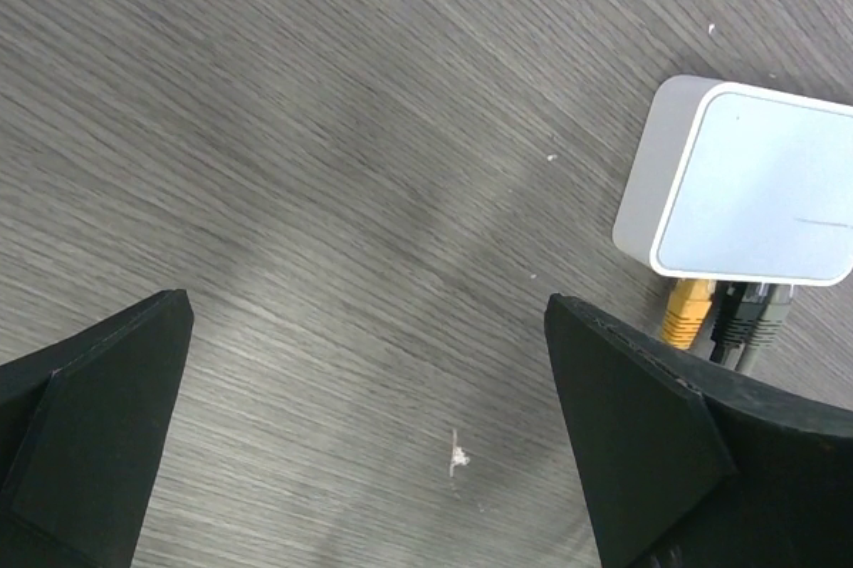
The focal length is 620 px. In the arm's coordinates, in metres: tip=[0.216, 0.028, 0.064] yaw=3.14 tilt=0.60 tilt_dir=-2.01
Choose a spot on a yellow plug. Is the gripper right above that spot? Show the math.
Yellow plug: pixel (689, 302)
Going straight down, the gripper lands at: (318, 231)
Gap right in the picture ≈ 0.143 m
Gap up in the picture ≈ -0.039 m
Picture right, in the arm's axes = (cos(yaw), sin(yaw)) = (cos(3.14), sin(3.14)) = (-1.000, 0.002)
Picture up, in the arm's axes = (-sin(yaw), cos(yaw)) = (-0.002, -1.000)
Move = gap right · picture right + gap up · picture up = 0.143 · (-1.000, 0.002) + (-0.039) · (-0.002, -1.000) = (-0.143, 0.039) m
New position = tip + move = (0.216, 0.028) + (-0.143, 0.039) = (0.073, 0.067) m
Length of the move = √((-0.143)² + 0.039²) = 0.148 m
Lined up (within 0.02 m)? 0.148 ≥ 0.02, so no
